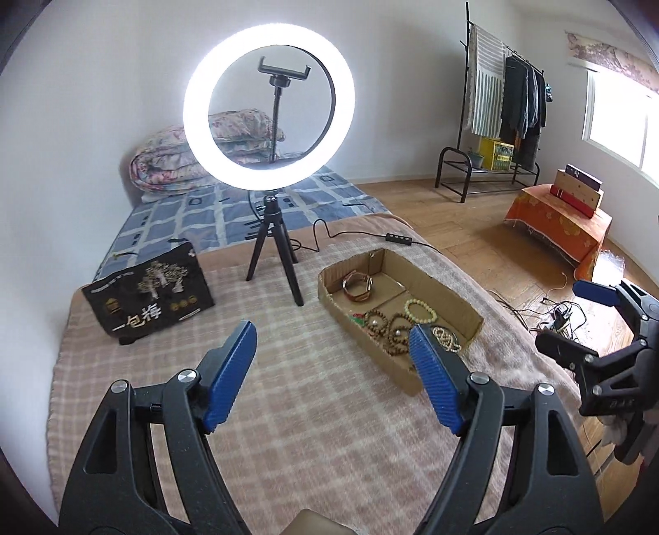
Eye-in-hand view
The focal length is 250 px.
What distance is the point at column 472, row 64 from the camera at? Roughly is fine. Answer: 49in
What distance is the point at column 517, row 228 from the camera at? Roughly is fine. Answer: 56in
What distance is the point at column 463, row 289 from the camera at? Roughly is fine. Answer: 19in
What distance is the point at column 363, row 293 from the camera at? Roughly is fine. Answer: 18in
